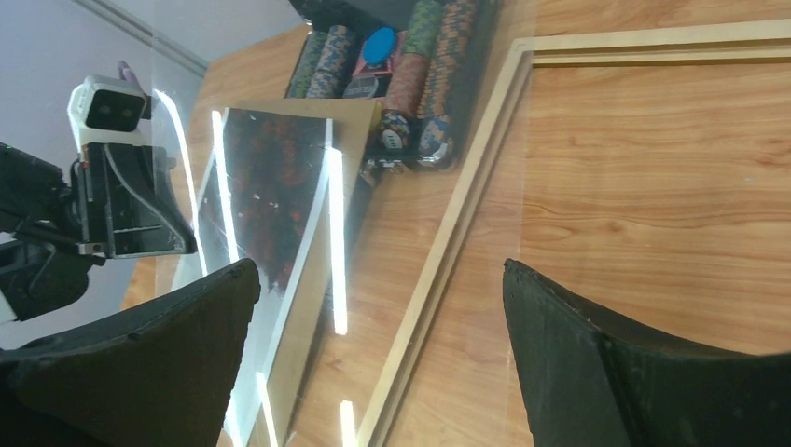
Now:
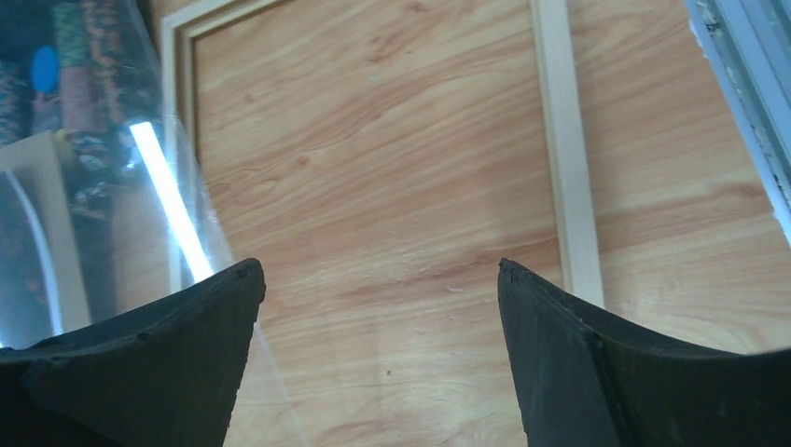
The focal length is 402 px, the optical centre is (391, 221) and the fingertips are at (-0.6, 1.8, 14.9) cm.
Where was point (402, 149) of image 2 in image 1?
[763, 271]
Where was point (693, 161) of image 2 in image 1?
out of view
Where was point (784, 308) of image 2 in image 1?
out of view
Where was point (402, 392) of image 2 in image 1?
out of view
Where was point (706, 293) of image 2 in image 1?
out of view
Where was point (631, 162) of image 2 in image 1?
out of view
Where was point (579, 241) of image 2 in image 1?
out of view
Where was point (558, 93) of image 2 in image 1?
out of view
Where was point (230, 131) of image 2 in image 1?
[538, 164]
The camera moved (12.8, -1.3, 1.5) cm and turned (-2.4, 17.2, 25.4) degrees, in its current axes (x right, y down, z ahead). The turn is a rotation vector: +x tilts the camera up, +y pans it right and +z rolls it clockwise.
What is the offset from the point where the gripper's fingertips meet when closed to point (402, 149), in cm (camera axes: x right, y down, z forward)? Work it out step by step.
In image 1: (763, 271)
Lens distortion: small
With the camera's turn undone = (763, 271) rotated by (2.4, -17.2, -25.4) degrees = (572, 136)
Disparity in x = 572 - 402 = 170 px
Pixels from centre = 572 - 391 = 181 px
Depth = (focal length × move right - pixels from centre × move ahead) / disparity = (402 × 12.8 - 181 × 1.5) / 170 = (5145.6 - 271.5) / 170 = 4874.1 / 170 = 28.7 cm
Right of the camera = (x - centre x) × depth / focal length = (402 - 391) × 28.7 / 402 = 0.8 cm
Down from the camera = (y - centre y) × depth / focal length = (149 - 221) × 28.7 / 402 = -5.1 cm
From the fingertips = (right, down, depth) - fingertips = (0.8, -5.1, 28.7) - (-0.6, 1.8, 14.9) = (1.4, -6.9, 13.8) cm
Is that point where the fingertips would close? no
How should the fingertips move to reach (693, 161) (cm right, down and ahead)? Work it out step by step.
In image 1: out of view, so can't triangulate
Depth ≈ 21.1 cm
Right of the camera ≈ 16.1 cm
Down from the camera ≈ -3.2 cm
From the fingertips = (right, down, depth) - fingertips = (16.1, -3.2, 21.1) - (-0.6, 1.8, 14.9) = (16.7, -5.0, 6.2) cm
Is that point where the fingertips would close? no
